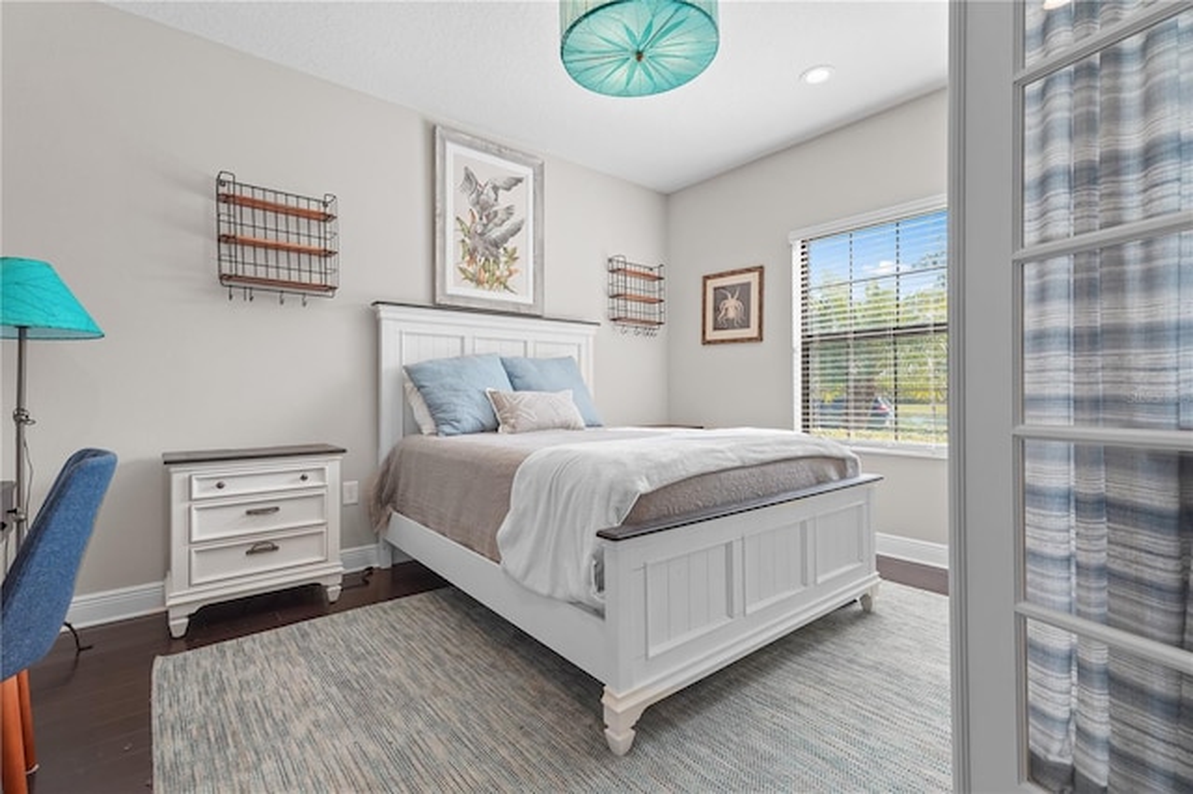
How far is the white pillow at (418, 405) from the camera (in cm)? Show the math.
Endpoints: (406, 377), (432, 435)
Real size ≈ 36.6 cm
Size in pixels = √((432 − 406)² + (435 − 377)²) = 64 px
Focal length ≈ 540 px
Depth = focal length × real size ÷ size in pixels = 540 × 36.6 ÷ 64 = 308.8 cm
